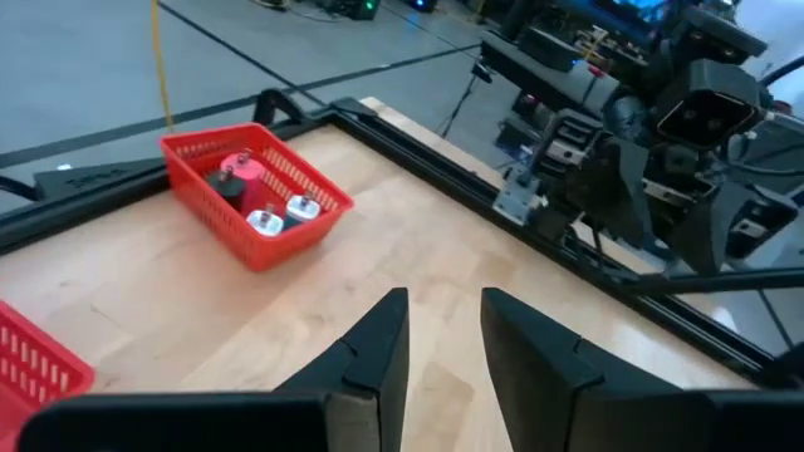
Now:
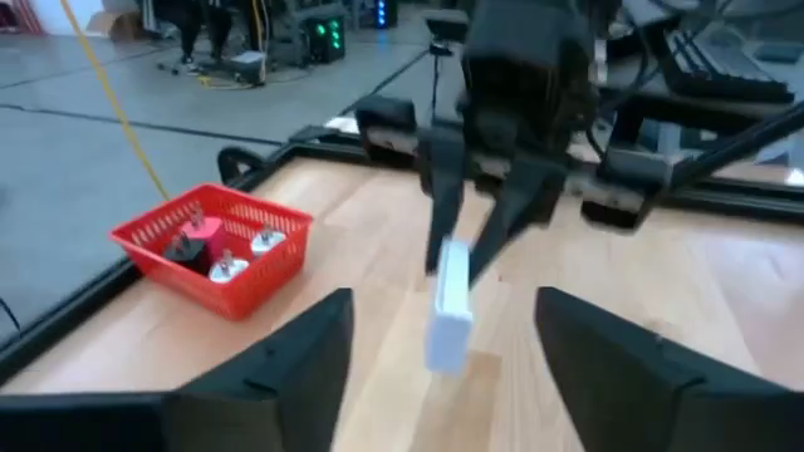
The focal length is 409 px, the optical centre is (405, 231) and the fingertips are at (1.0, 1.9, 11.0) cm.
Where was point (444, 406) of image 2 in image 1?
[420, 416]
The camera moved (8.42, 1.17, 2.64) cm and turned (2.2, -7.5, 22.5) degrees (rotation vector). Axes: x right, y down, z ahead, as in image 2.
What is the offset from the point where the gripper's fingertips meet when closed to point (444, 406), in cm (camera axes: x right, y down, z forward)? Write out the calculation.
Same point in image 1: (420, 416)
Lens distortion: small
Without the rotation = (420, 416) rotated by (-2.2, 7.5, -22.5) degrees = (550, 408)
Disparity in x = 550 - 444 = 106 px
Pixels from centre = 550 - 405 = 145 px
Depth = (focal length · move right - pixels from centre · move ahead) / disparity = (409 · 8.42 - 145 · 2.64) / 106 = (3443.78 - 382.8) / 106 = 3060.98 / 106 = 28.9 cm
Right of the camera = (x - centre x) · depth / focal length = (444 - 405) · 28.9 / 409 = 2.8 cm
Down from the camera = (y - centre y) · depth / focal length = (406 - 231) · 28.9 / 409 = 12.4 cm
Offset = (right, down, depth) - fingertips = (2.8, 12.4, 28.9) - (1.0, 1.9, 11.0) = (1.8, 10.5, 17.9) cm
Would closing now pinch that exact spot? no
